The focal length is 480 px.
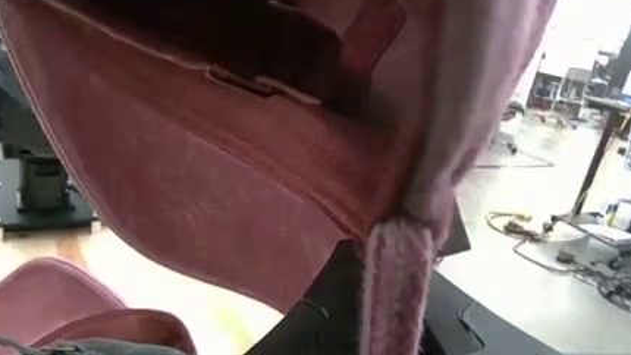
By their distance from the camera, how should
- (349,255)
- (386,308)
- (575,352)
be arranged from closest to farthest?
(386,308) < (349,255) < (575,352)

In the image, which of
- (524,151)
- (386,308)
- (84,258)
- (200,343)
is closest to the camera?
(386,308)

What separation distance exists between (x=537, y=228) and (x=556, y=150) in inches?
64.58

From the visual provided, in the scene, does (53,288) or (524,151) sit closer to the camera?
(53,288)

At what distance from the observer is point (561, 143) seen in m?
4.609

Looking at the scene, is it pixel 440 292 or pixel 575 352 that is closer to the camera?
pixel 440 292

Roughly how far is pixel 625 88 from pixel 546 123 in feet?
5.867

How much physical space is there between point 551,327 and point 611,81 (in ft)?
5.823

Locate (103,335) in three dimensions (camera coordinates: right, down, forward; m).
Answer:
(-0.162, 0.120, 0.367)

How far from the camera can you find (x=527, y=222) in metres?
3.434

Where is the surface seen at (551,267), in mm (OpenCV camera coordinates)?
(1428, 547, 2854)

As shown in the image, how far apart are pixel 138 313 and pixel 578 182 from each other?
167.49 inches

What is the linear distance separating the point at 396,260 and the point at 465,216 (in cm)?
345.8

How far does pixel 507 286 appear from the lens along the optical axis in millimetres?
2550

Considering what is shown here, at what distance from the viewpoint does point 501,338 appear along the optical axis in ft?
0.205

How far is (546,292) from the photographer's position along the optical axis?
101.07 inches

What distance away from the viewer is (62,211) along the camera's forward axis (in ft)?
2.003

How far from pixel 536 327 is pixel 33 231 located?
2.247 metres

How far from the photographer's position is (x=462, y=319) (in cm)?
6.8

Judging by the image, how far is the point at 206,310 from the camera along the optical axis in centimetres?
51.7

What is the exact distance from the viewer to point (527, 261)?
9.400 ft

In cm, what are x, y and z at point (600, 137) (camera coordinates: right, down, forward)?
(202.4, -28.6, 332.1)

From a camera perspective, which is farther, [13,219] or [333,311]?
[13,219]
